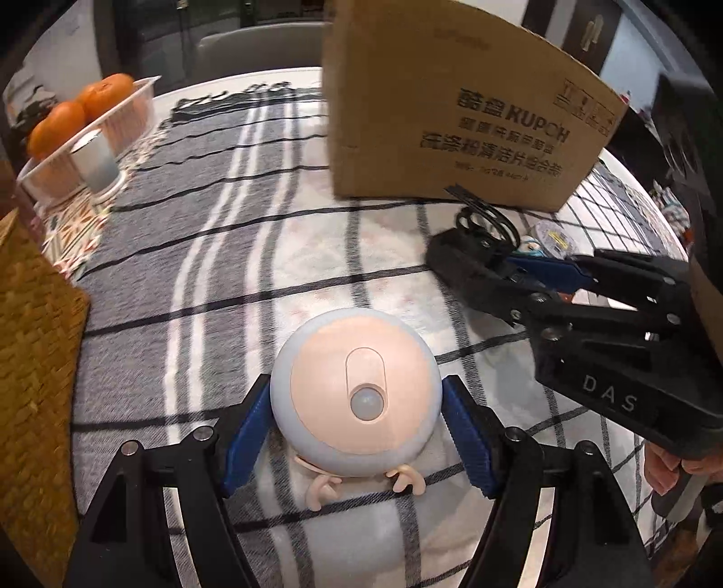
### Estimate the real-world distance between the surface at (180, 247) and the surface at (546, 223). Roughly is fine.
28 cm.

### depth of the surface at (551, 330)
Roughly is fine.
8 cm.

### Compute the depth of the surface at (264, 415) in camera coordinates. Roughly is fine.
10 cm.

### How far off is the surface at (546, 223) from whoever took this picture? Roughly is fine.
18 cm.

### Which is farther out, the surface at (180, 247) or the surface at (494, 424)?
The surface at (180, 247).

